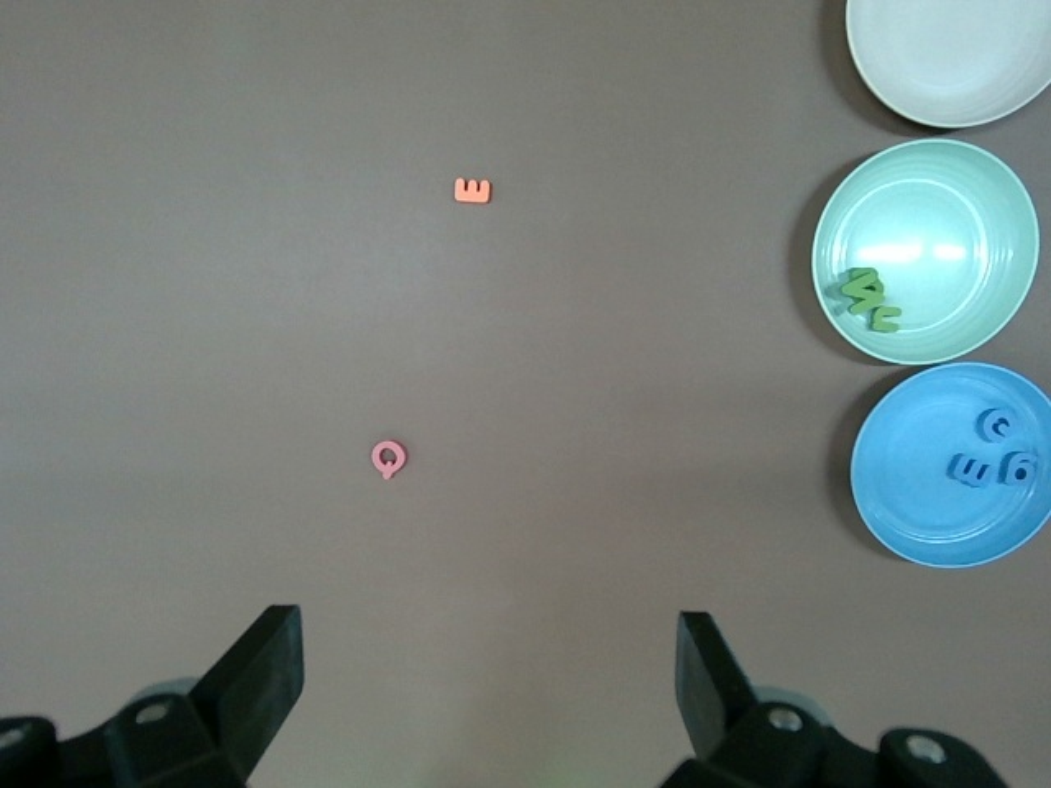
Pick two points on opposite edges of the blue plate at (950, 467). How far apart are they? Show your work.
Actual size: about 19.5 cm
Edges: (950, 365), (950, 567)
Size in the image = 567 - 365 = 202 px
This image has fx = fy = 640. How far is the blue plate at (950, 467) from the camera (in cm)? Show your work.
Depth = focal length * actual size / size in the image = 640 * 19.5 / 202 = 61.8 cm
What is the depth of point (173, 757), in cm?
9.1
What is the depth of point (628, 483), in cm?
63.1
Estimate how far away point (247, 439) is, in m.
0.64
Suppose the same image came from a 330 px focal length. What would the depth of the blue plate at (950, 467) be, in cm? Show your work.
Depth = focal length * actual size / size in the image = 330 * 19.5 / 202 = 31.9 cm
